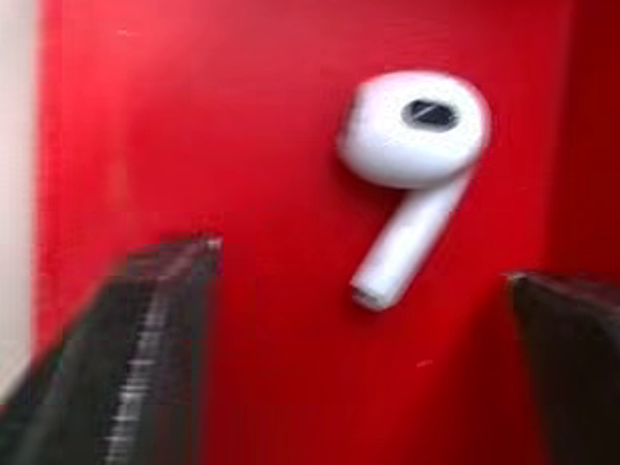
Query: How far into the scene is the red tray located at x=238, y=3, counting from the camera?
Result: 10.2 centimeters
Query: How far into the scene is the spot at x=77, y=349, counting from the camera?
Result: 7.2 centimeters
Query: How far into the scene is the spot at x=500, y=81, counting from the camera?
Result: 11.0 centimeters
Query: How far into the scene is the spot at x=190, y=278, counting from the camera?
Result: 9.1 centimeters
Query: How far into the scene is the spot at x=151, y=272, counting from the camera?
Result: 9.0 centimeters
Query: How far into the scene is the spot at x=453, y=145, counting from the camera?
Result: 10.2 centimeters
